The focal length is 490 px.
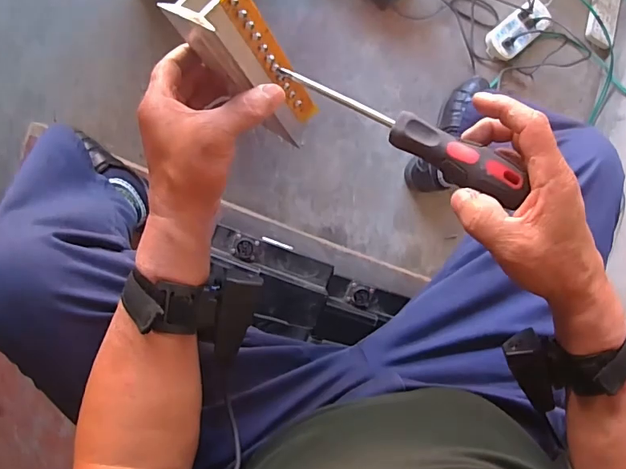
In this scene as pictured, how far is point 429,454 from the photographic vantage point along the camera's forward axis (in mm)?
310

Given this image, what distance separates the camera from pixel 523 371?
1.132 feet

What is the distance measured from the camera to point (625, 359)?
11.66 inches

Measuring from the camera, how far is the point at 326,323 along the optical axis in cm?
60.1

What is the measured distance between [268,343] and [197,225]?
0.588 feet

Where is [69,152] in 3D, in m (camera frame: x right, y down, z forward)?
(-0.304, -0.094, 0.551)

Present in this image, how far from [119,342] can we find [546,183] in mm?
311

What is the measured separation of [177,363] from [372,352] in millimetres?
220

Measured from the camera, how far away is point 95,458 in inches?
12.17

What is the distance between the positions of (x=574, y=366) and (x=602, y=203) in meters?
0.252

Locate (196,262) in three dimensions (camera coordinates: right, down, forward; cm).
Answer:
(-8.3, 2.1, 34.5)

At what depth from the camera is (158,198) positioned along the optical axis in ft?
1.104

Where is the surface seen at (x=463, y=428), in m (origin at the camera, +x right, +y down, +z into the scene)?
(0.110, 0.150, 0.342)

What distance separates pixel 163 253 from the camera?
1.089 ft

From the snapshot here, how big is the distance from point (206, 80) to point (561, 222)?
0.294m

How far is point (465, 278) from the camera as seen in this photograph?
50.7cm

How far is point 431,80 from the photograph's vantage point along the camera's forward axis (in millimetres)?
951
